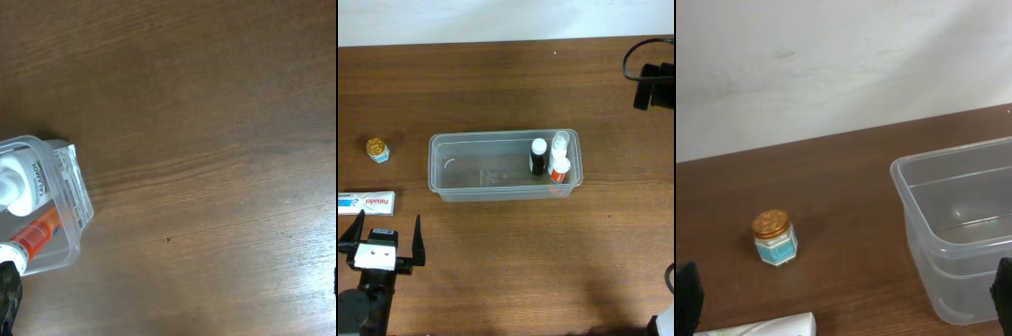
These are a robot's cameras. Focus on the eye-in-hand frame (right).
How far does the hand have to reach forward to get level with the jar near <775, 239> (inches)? 7.0 inches
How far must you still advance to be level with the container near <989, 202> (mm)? 216 millimetres
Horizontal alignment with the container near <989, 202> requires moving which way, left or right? Right
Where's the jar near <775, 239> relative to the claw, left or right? Left
